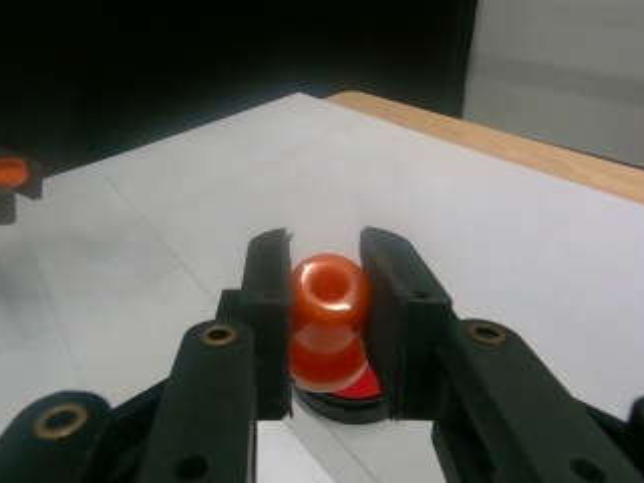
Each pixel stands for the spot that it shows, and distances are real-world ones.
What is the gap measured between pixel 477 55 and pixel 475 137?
1342 mm

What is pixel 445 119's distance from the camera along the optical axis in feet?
1.825

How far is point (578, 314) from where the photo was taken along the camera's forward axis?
26.4 centimetres

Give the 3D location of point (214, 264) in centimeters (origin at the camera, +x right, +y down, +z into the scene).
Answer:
(-8.1, 1.7, 32.1)

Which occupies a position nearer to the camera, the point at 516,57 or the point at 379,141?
the point at 379,141

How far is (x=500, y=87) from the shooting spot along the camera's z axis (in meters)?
1.658

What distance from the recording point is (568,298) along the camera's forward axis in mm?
274

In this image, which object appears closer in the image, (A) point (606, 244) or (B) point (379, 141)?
(A) point (606, 244)

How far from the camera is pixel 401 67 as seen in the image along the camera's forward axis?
1.140 meters

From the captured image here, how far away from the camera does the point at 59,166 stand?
53.0 cm

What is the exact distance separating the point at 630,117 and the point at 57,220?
1.655 m

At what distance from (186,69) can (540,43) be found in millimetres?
1332

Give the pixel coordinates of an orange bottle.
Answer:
(327, 323)

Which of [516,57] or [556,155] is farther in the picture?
[516,57]

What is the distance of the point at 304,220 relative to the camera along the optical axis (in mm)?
361

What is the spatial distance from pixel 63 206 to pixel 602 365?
0.439 m

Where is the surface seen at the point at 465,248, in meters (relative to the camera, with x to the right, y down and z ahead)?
(0.101, 0.005, 0.319)

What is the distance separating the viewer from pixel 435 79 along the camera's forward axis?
1.304m
